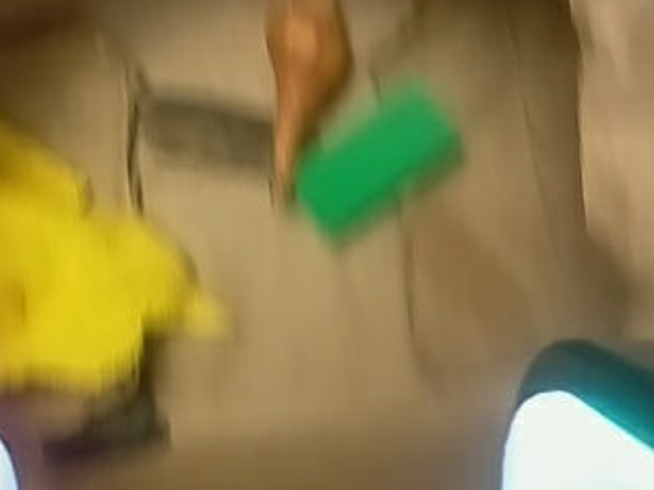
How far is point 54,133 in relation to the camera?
0.26 metres

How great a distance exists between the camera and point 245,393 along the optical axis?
265 mm

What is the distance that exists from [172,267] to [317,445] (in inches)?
3.40

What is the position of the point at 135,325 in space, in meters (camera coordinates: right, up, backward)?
(-0.068, -0.030, -0.242)

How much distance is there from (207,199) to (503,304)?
0.384ft

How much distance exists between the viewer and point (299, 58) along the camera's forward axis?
0.24 metres

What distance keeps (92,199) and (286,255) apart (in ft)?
0.26

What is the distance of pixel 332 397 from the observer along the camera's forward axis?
0.873ft

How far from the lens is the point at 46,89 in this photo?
0.835 ft

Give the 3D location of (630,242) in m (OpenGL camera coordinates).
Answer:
(0.068, 0.000, -0.163)

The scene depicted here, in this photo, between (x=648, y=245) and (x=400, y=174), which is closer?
(x=648, y=245)

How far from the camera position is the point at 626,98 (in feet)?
0.53

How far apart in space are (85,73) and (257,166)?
7.8 centimetres

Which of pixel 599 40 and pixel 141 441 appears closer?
pixel 599 40

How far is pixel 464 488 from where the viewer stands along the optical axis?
26.7 cm

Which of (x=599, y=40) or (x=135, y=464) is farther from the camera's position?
(x=135, y=464)

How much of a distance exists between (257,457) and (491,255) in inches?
4.56

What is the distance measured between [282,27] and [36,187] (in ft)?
0.36

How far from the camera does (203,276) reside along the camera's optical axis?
10.33 inches

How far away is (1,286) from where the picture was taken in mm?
230

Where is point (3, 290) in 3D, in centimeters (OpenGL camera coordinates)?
(-11.3, -1.7, -23.0)
